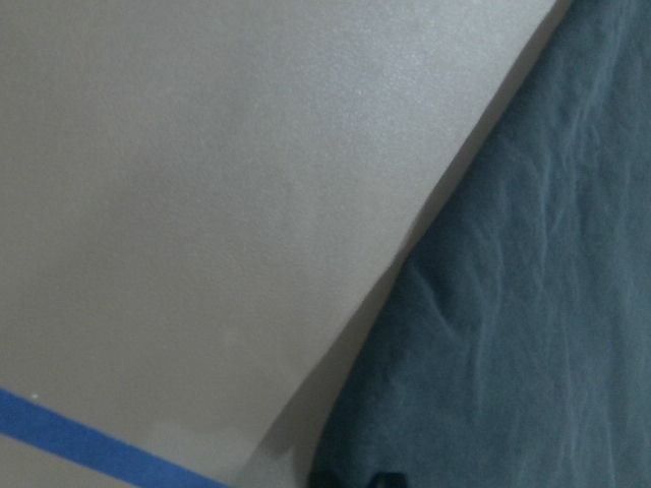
Query: Please tell me the depth of point (479,151) as seen from the camera.
Result: approx. 18.7 centimeters
Query: What's the distance between point (479,151) and point (385,443)?
Result: approx. 11.7 centimeters
Query: How far is point (66,154) from point (303,24)?
Result: approx. 7.6 centimeters
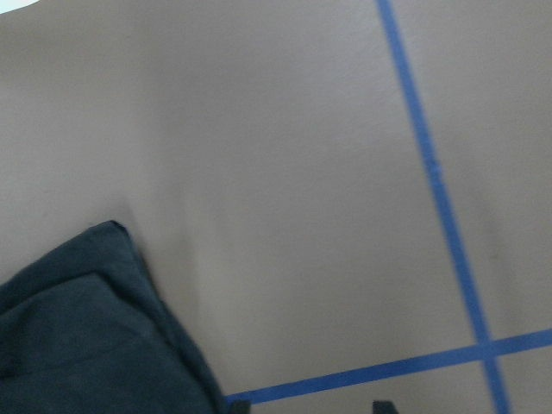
Query: Please tell me the depth of point (167,334) as seen from the camera.
Result: approx. 30.9 centimeters
Query: What's the distance between point (337,127) and point (379,106)?
Result: approx. 3.5 centimeters
Query: How far is point (339,202) from point (155,283)?
Result: approx. 16.3 centimeters
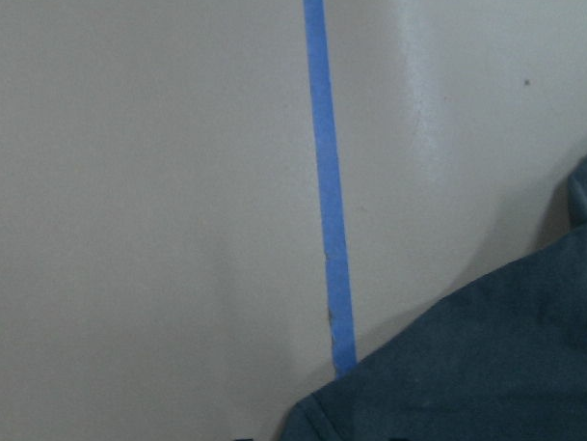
Query: Please tell me the depth of point (461,362) as seen from the camera.
Result: approx. 18.7 centimeters
Query: What's the distance between point (177,428) and point (62,341)?
Result: approx. 5.0 centimeters
Query: How far is point (43,7) from point (51,99)?
Result: approx. 4.4 centimeters
